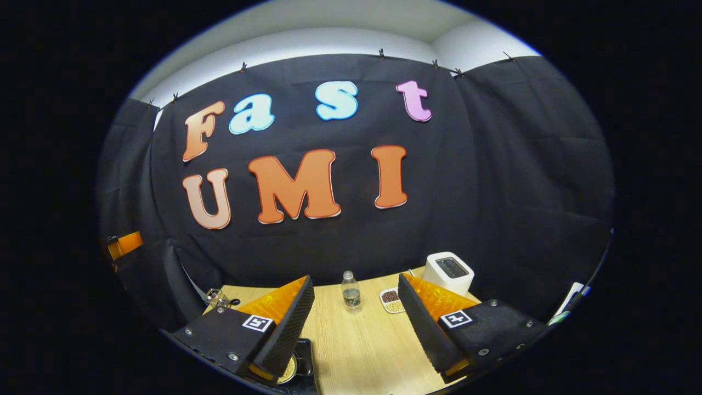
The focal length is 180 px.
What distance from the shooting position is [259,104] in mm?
547

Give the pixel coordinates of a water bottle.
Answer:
[349,297]

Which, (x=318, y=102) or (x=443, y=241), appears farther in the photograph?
(x=443, y=241)

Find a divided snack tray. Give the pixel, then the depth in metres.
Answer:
(390, 299), 0.550 metres

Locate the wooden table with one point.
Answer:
(362, 350)

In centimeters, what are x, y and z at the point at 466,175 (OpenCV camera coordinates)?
(60.0, -15.5, 77.4)

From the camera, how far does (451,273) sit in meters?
0.457

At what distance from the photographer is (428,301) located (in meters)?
0.087

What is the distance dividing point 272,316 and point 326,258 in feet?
2.271

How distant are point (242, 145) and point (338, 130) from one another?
1.291 ft

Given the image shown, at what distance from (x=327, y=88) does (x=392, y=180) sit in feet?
1.757

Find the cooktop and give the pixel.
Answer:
(304, 350)

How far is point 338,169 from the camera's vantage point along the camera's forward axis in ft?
2.199

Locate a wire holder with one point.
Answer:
[218,299]

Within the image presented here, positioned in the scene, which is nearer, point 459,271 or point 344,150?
point 459,271

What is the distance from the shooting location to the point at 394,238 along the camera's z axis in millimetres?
760

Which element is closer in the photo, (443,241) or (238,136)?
(238,136)

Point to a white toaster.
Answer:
(449, 271)

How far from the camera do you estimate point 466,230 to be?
83.1 cm

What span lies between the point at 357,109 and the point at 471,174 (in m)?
0.696

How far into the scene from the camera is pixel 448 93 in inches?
27.15

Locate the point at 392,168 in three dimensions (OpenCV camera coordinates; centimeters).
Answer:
(16.5, -15.4, 69.4)

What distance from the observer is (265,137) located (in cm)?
59.0
